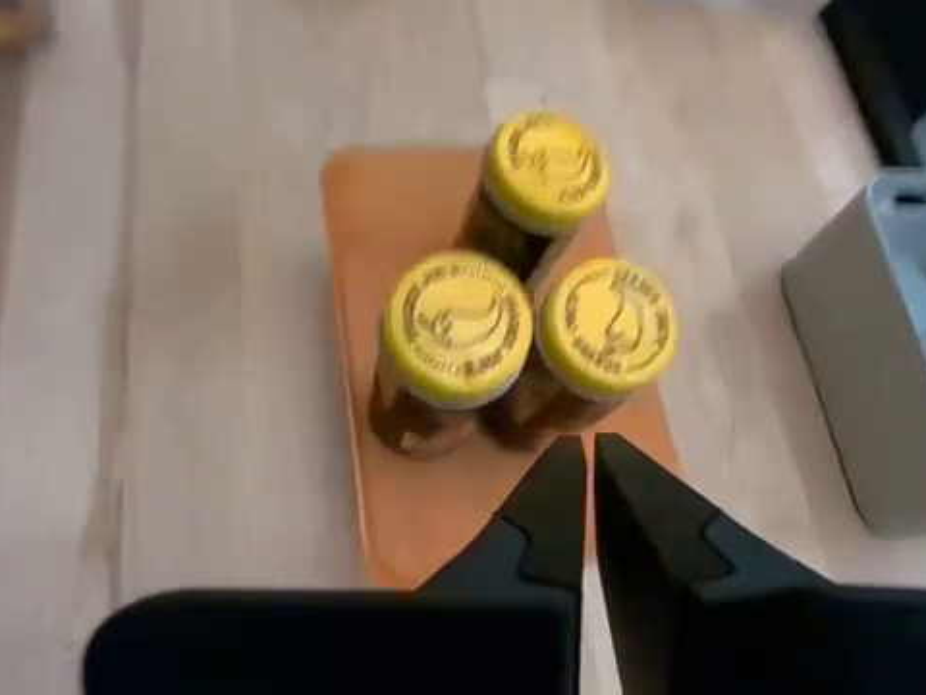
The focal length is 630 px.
What distance separates the orange tray located at 396,190 from the camera in cm? Tell me briefly.
Answer: I'd estimate 26.3 centimeters.
Could a parallel gripper set to 8 centimeters close around the spice jar located at 456,317? True or false?
Answer: True
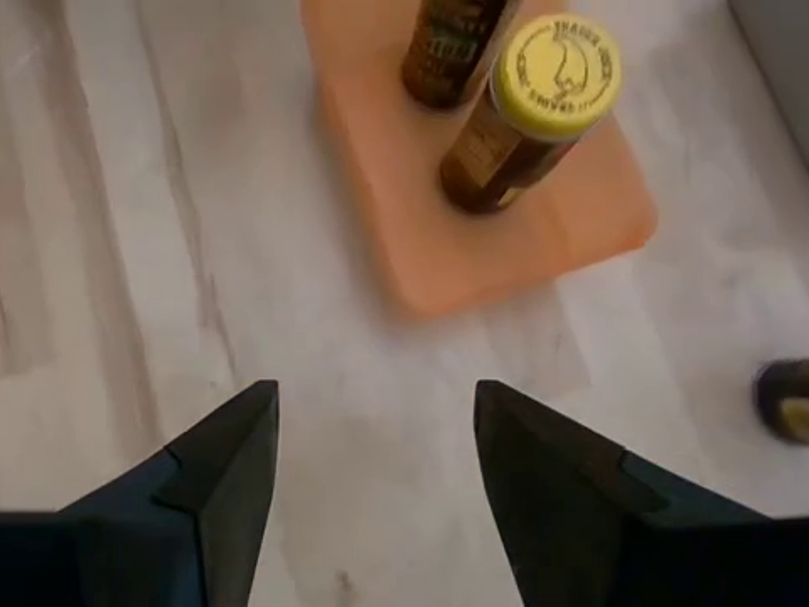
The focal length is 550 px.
What distance separates the yellow-lidded jar located at 548,98 from the camera in cm? Tell me briefly.
Answer: I'd estimate 21.4 centimeters.
Could a parallel gripper set to 11 centimeters close around the yellow-lidded jar located at 548,98? True or false?
Answer: True
